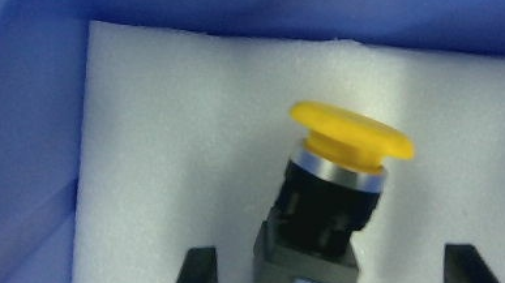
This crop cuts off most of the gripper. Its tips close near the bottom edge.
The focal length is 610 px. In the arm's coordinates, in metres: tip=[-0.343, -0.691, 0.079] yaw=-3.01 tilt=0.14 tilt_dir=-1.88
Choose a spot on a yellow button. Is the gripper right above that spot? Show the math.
Yellow button: at (352, 141)
Spot straight below the gripper: (323, 260)
Offset right in the image ≈ 0.010 m
Offset up in the image ≈ 0.034 m
Image right, in the arm's axes = (cos(yaw), sin(yaw)) = (cos(-3.01), sin(-3.01)) = (-0.991, -0.131)
Image up, in the arm's axes = (-sin(yaw), cos(yaw)) = (0.131, -0.991)
Move = offset right · image right + offset up · image up = 0.010 · (-0.991, -0.131) + 0.034 · (0.131, -0.991) = (-0.005, -0.035) m
New position = tip + move = (-0.343, -0.691) + (-0.005, -0.035) = (-0.348, -0.726) m
Distance to move = √((-0.005)² + (-0.035)²) = 0.035 m
Lined up (within 0.02 m)? 0.035 ≥ 0.02, so no
